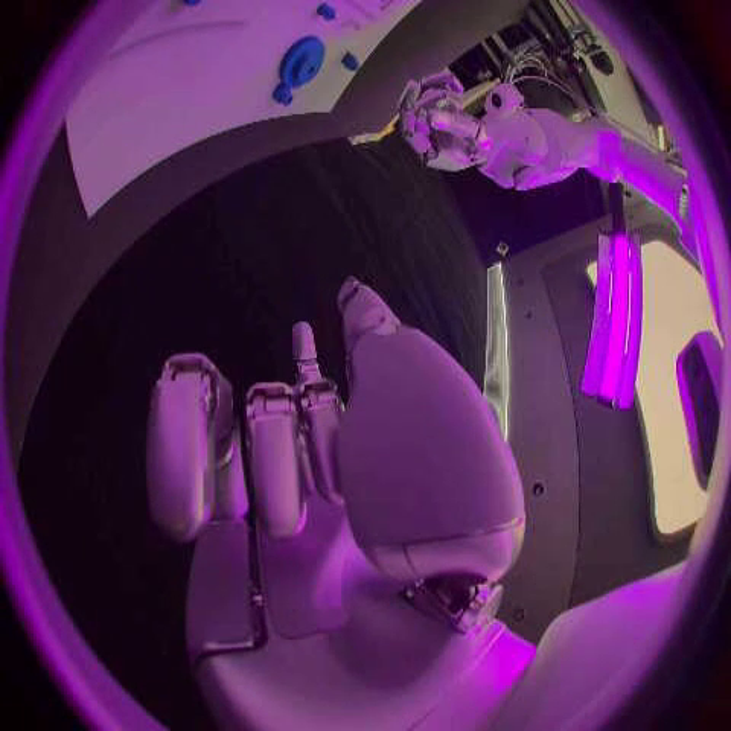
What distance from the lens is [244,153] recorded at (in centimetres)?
20.8

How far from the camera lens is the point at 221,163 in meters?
0.19
